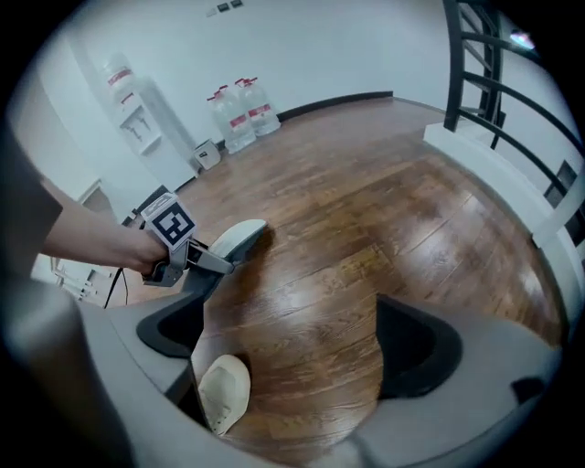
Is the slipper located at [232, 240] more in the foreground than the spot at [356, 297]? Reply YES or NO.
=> NO
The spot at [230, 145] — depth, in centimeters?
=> About 104.5 cm
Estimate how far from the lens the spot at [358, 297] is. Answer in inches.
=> About 8.5 in
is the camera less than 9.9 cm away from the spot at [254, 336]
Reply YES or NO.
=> NO
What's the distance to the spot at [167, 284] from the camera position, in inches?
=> About 7.8 in
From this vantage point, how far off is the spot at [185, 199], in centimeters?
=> About 82.5 cm
